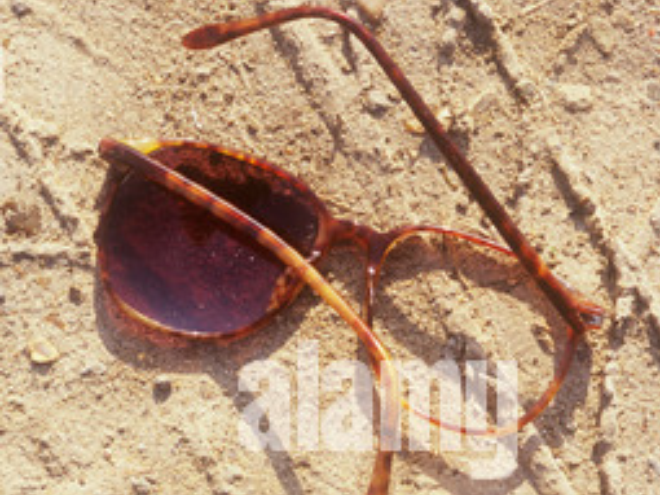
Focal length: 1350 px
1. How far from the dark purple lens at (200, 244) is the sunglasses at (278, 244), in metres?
Around 0.023 metres.
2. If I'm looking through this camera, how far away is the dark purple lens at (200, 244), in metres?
0.366 metres, roughly.
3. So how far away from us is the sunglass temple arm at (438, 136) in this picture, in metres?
Approximately 0.360 metres.
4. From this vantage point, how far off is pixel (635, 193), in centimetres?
That's 37.3 centimetres.
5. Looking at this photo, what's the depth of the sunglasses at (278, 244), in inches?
Looks like 14.1 inches.
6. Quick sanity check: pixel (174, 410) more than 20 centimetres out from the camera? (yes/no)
Yes.
